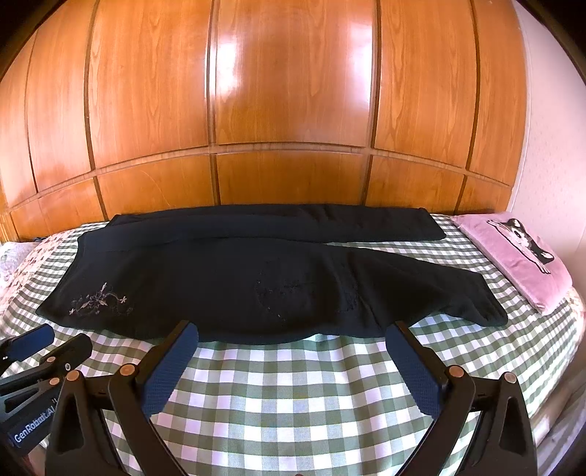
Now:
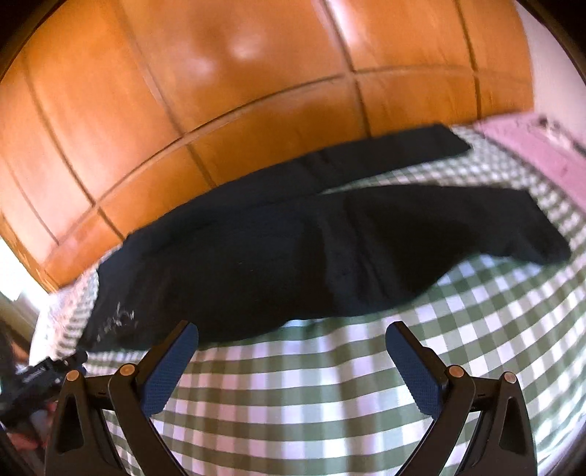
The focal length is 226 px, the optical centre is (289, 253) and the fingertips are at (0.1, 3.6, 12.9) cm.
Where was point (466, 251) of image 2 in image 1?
[432, 308]
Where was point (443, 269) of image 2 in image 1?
[418, 316]
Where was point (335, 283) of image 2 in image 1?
[344, 314]
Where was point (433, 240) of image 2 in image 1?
[411, 297]
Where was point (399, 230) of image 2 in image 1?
[388, 285]
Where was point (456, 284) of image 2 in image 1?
[423, 328]
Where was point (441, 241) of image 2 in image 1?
[417, 299]
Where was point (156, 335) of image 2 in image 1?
[153, 326]
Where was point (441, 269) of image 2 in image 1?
[416, 316]
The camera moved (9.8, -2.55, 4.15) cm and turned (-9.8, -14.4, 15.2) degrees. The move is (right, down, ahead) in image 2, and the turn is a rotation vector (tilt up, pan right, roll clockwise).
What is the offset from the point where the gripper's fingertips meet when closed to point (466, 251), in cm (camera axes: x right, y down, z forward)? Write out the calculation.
In image 1: (432, 308)
Lens distortion: too large to triangulate
Depth ≈ 15.4 cm
Right of the camera ≈ 15.6 cm
Down from the camera ≈ -0.2 cm
From the fingertips = (right, down, depth) - fingertips = (15.6, -0.2, 15.4) - (0.1, 3.6, 12.9) = (15.5, -3.8, 2.5) cm
Is that point where the fingertips would close? no
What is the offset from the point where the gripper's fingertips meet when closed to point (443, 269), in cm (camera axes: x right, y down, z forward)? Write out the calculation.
In image 1: (418, 316)
Lens distortion: too large to triangulate
Depth ≈ 15.9 cm
Right of the camera ≈ 13.1 cm
Down from the camera ≈ 1.3 cm
From the fingertips = (right, down, depth) - fingertips = (13.1, 1.3, 15.9) - (0.1, 3.6, 12.9) = (13.0, -2.3, 3.0) cm
Is that point where the fingertips would close? no
